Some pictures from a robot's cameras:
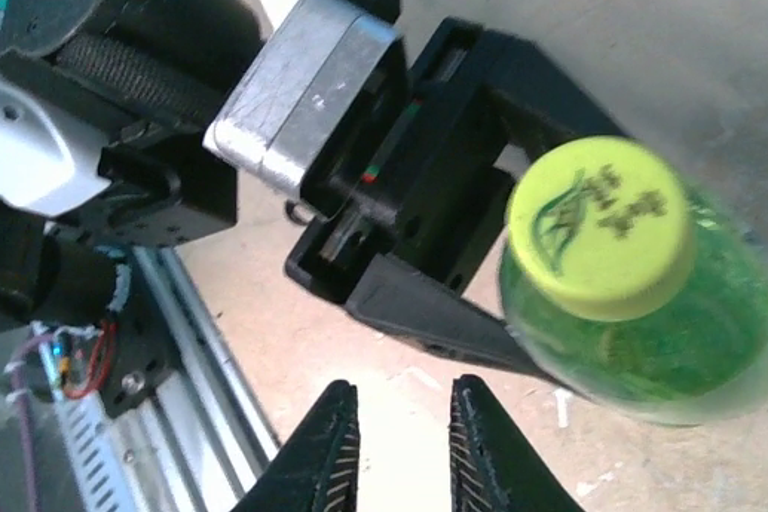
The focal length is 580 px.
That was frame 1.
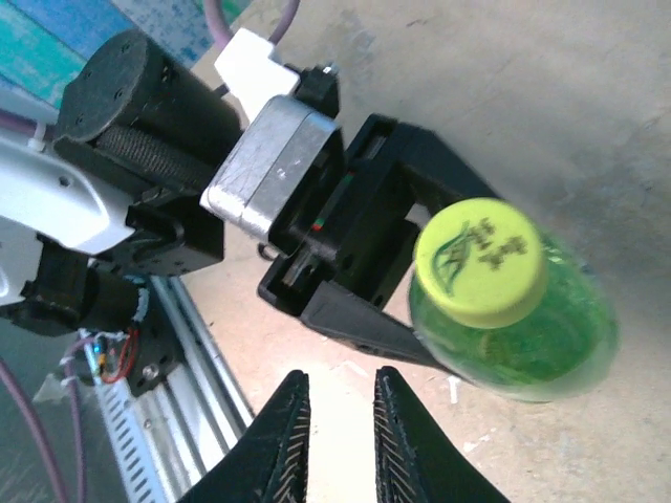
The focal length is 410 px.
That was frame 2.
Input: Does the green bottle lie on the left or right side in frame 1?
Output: right
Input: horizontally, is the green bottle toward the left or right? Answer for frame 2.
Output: right
